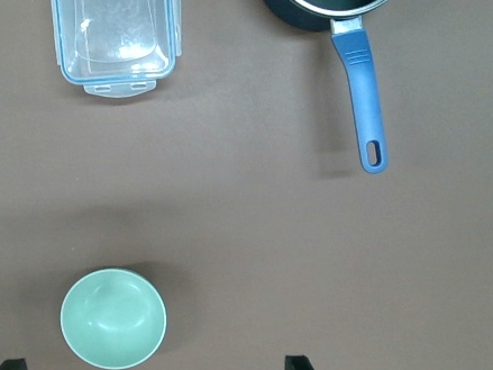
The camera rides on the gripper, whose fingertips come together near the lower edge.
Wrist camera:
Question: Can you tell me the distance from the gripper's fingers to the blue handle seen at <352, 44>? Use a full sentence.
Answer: Measured at the fingertips, my distance to the blue handle seen at <352, 44> is 0.416 m.

